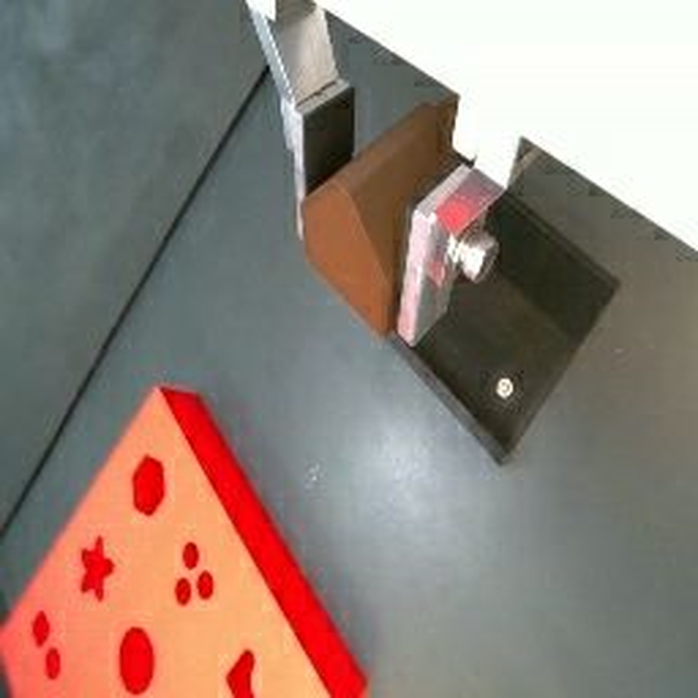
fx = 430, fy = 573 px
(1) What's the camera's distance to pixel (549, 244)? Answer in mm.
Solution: 265 millimeters or so.
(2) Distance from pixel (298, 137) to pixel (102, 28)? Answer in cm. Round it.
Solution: roughly 33 centimeters
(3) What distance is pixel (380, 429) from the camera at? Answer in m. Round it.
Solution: I'd estimate 0.32 meters.
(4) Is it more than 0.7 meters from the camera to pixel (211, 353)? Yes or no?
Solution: no
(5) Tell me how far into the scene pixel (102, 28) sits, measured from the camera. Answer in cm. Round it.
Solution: Close to 35 centimeters.
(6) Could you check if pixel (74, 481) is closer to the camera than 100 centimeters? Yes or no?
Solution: yes
